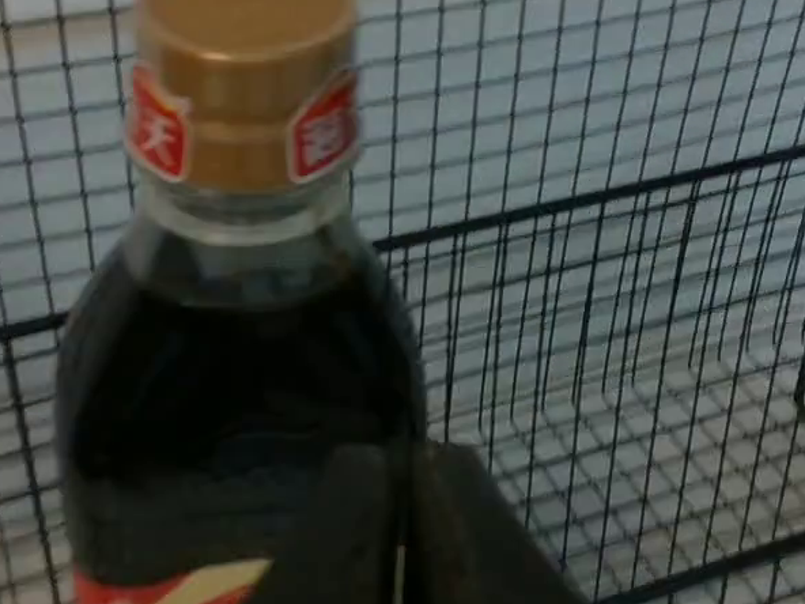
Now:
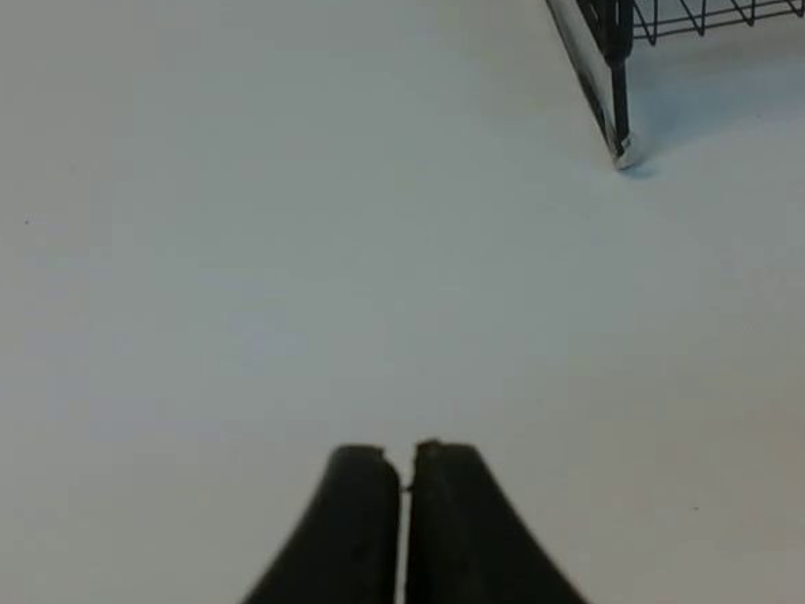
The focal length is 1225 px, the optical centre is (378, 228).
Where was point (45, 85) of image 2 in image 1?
out of view
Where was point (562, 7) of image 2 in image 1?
out of view
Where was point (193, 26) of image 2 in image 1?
out of view
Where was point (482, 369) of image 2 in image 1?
out of view
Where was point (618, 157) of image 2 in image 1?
out of view
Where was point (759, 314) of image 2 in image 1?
out of view
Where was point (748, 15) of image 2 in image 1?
out of view
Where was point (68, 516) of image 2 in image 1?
out of view
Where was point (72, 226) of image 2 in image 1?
out of view
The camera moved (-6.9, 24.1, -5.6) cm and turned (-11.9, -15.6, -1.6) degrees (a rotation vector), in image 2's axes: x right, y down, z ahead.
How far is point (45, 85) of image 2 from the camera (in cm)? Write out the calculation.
Match in image 1: out of view, so can't triangulate
Depth ≈ 41.1 cm
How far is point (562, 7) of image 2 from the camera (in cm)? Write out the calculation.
Match in image 1: out of view, so can't triangulate
Depth ≈ 39.9 cm
